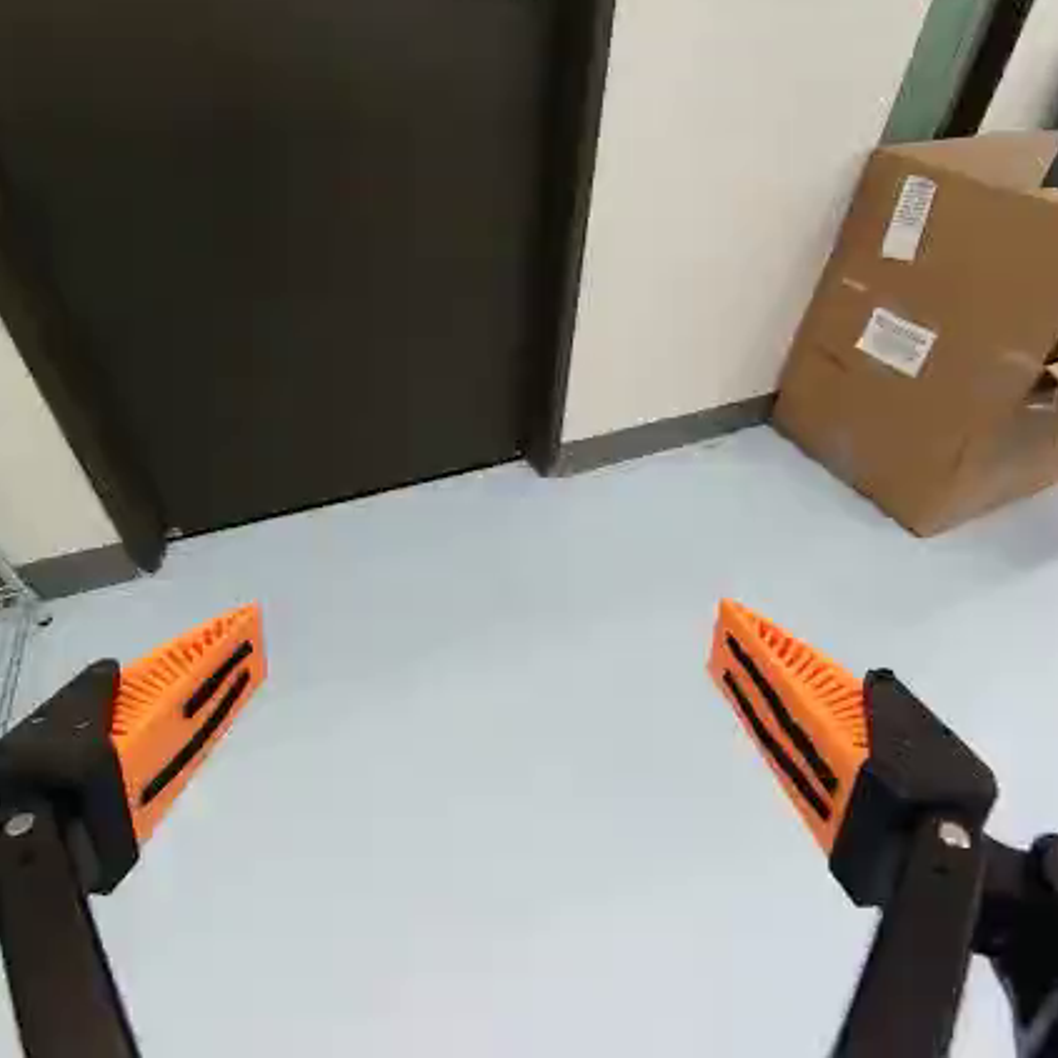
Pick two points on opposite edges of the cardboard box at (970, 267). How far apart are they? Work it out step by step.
Real size ≈ 81.5 cm
Edge pixels: (931, 142), (1040, 491)
Size in the image = √((1040 - 931)² + (491 - 142)²) = 366 px
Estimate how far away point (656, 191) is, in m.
1.14
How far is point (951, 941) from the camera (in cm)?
8.6
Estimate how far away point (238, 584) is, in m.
1.22
